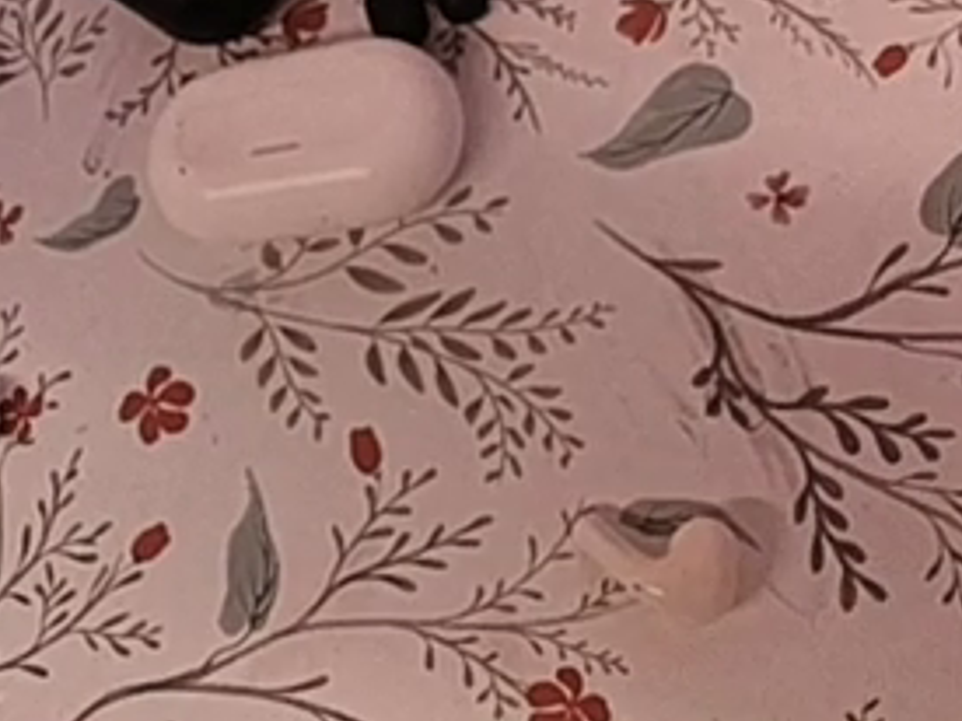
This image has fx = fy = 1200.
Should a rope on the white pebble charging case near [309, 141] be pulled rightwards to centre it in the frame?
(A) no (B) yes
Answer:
(B)
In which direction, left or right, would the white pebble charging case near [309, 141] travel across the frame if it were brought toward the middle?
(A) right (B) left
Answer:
(A)
